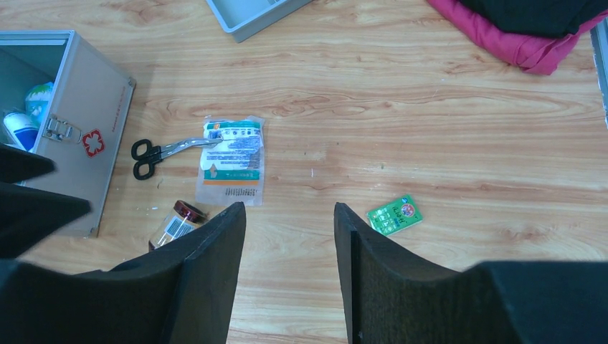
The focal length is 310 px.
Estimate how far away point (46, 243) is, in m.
0.443
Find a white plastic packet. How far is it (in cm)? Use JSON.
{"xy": [231, 168], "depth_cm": 42.6}
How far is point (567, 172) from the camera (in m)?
0.366
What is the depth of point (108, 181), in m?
0.452
